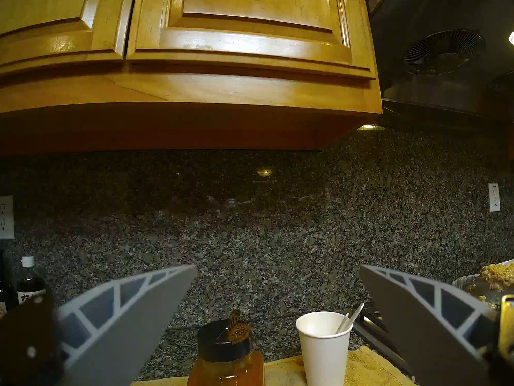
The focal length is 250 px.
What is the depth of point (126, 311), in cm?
7.1
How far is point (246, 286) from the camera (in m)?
0.65
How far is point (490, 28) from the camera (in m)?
0.43
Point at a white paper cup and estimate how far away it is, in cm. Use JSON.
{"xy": [324, 348], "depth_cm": 34.2}
